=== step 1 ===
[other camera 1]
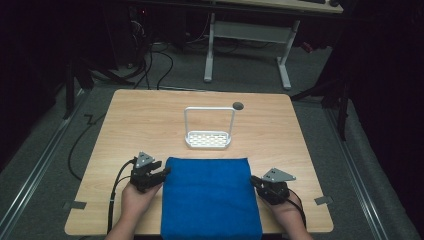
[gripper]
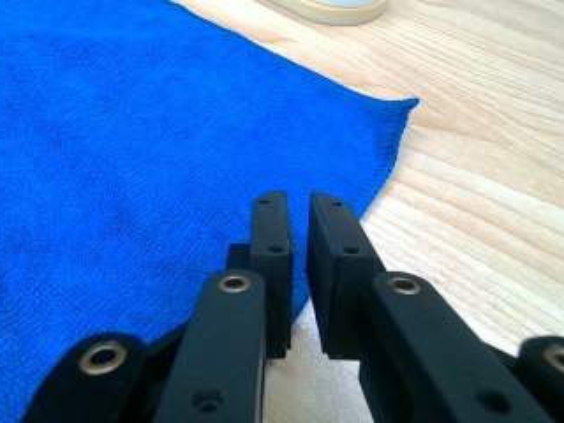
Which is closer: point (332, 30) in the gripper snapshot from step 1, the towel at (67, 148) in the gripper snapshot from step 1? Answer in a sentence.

In the comparison between point (332, 30) in the gripper snapshot from step 1 and the towel at (67, 148) in the gripper snapshot from step 1, the closer to the camera is the towel at (67, 148) in the gripper snapshot from step 1.

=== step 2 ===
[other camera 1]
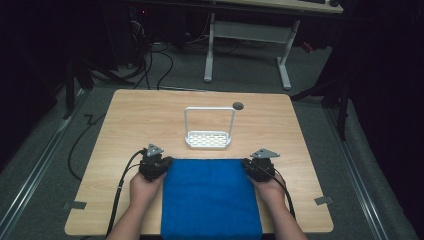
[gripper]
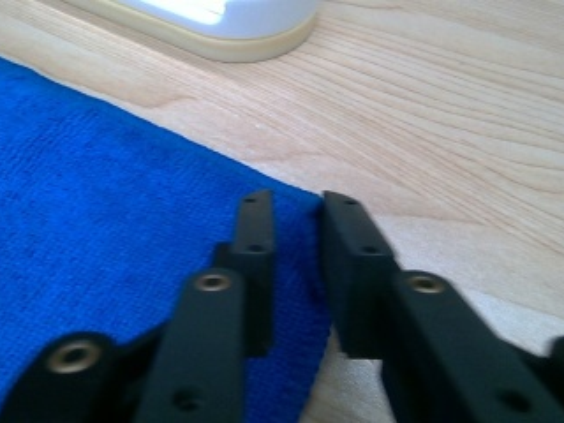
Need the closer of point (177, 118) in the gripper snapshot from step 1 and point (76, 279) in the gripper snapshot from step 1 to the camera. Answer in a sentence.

Between point (177, 118) in the gripper snapshot from step 1 and point (76, 279) in the gripper snapshot from step 1, the lens is nearest to point (76, 279) in the gripper snapshot from step 1.

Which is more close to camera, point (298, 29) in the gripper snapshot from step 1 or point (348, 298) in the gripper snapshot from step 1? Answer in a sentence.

When point (298, 29) in the gripper snapshot from step 1 and point (348, 298) in the gripper snapshot from step 1 are compared by distance to the camera, the closer is point (348, 298) in the gripper snapshot from step 1.

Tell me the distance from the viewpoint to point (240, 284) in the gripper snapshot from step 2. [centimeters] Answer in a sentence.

Point (240, 284) in the gripper snapshot from step 2 is at a depth of 6.8 cm.

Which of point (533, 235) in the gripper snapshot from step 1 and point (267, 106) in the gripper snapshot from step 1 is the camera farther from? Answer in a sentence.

Between point (267, 106) in the gripper snapshot from step 1 and point (533, 235) in the gripper snapshot from step 1, the one that lies farther from the camera is point (267, 106) in the gripper snapshot from step 1.

